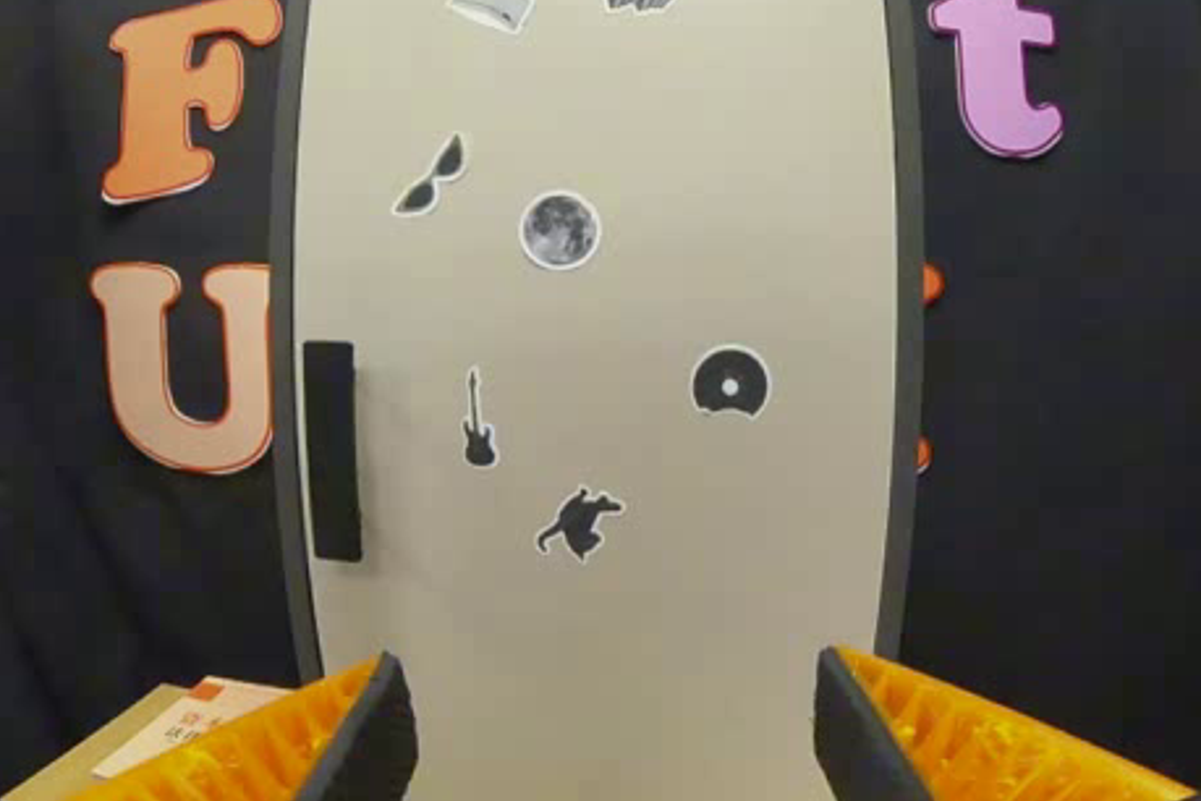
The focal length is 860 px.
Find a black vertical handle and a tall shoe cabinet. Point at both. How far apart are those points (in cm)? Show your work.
Black vertical handle: pixel (330, 448), depth ≈ 45.5 cm
Tall shoe cabinet: pixel (605, 121), depth ≈ 44.3 cm
Gap in the image plane ≈ 25.4 cm
Depth gap = 45.5 − 44.3 = 1.2 cm
Distance = √(gap in the image plane² + depth gap²) = √(25.4² + 1.2²) = 25.4 cm
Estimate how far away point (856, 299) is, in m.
0.435
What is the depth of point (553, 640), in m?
0.463
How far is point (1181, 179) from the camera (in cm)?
90.1
